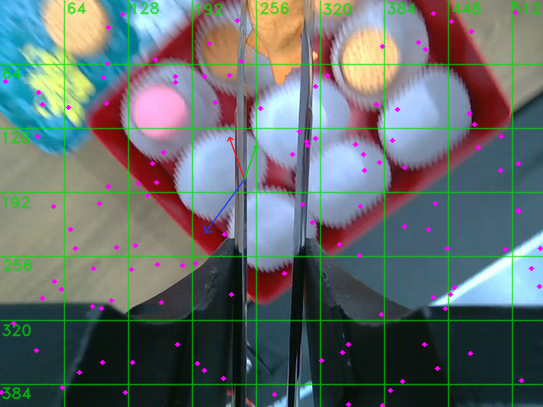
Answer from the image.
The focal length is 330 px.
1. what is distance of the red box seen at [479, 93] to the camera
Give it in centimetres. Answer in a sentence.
The red box seen at [479, 93] sits about 25.8 cm away.
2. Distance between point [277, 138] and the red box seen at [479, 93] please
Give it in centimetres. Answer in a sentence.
I get 16.4 cm.
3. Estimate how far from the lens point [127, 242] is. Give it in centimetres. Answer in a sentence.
It's about 32.5 cm away.
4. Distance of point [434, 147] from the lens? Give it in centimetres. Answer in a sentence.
I'd estimate 28.5 cm.
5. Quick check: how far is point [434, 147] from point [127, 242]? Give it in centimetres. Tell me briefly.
approx 29.9 cm
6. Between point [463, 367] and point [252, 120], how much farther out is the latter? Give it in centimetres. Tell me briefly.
24.3 cm farther.
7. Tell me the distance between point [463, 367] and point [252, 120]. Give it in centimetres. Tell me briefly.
Somewhere around 26.0 cm.
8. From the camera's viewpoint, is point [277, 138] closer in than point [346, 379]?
No.
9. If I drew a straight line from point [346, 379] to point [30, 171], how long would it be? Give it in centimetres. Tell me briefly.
Close to 34.6 cm.
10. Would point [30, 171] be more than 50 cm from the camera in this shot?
No.
